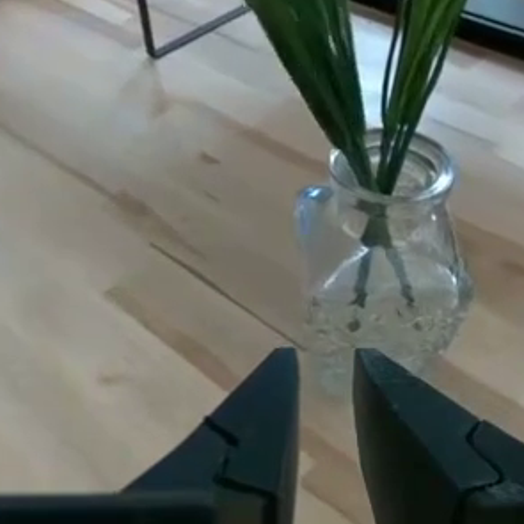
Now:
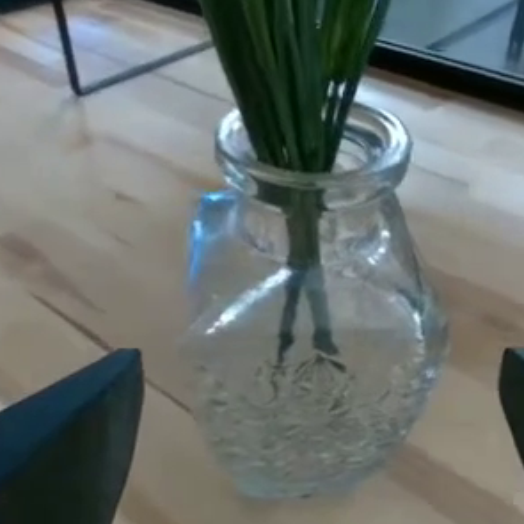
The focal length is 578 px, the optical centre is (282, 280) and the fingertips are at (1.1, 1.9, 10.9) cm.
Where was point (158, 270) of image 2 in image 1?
[246, 224]
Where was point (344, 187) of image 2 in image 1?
[410, 205]
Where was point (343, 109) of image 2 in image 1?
[407, 139]
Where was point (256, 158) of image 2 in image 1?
[357, 184]
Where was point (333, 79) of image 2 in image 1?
[399, 123]
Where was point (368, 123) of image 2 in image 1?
[426, 152]
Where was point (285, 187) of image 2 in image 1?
[373, 202]
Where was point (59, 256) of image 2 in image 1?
[165, 211]
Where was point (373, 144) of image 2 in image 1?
[429, 166]
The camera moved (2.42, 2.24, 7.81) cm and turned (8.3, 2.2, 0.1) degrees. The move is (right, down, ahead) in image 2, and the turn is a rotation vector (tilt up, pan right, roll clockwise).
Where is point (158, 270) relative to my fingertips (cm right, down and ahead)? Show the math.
Same point in image 1: (246, 224)
Lens distortion: small
Corrected for the turn = (246, 224) rotated by (-8.3, -2.2, -0.1) degrees = (224, 308)
Parallax in x = 224 − 158 = 66 px
Pixels from centre = 224 − 282 = -58 px
Depth = (focal length × move right − pixels from centre × move ahead) / parallax = (578 × 2.42 − (-58) × 7.81) / 66 = (1398.76 − (-452.98)) / 66 = 1851.74 / 66 = 28.1 cm
Right of the camera = (x − centre x) × depth / focal length = (158 − 282) × 28.1 / 578 = -6.0 cm
Down from the camera = (y − centre y) × depth / focal length = (270 − 280) × 28.1 / 578 = -0.5 cm
From the fingertips = (right, down, depth) − fingertips = (-6.0, -0.5, 28.1) − (1.1, 1.9, 10.9) = (-7.1, -2.4, 17.2) cm
Between the fingers? no
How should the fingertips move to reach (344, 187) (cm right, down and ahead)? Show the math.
Same point in image 1: (410, 205)
Lens distortion: small
Corrected for the turn = (410, 205) rotated by (-8.3, -2.2, -0.1) degrees = (386, 289)
Parallax in y = 289 − 187 = 102 px
Pixels from centre = 289 − 280 = 9 px
Depth = (focal length × move down − pixels from centre × move ahead) / parallax = (578 × 2.24 − 9 × 7.81) / 102 = (1294.72 − 70.29) / 102 = 1224.43 / 102 = 12.0 cm
Right of the camera = (x − centre x) × depth / focal length = (344 − 282) × 12.0 / 578 = 1.3 cm
Down from the camera = (y − centre y) × depth / focal length = (187 − 280) × 12.0 / 578 = -1.9 cm
From the fingertips = (right, down, depth) − fingertips = (1.3, -1.9, 12.0) − (1.1, 1.9, 10.9) = (0.2, -3.8, 1.1) cm
Between the fingers? no
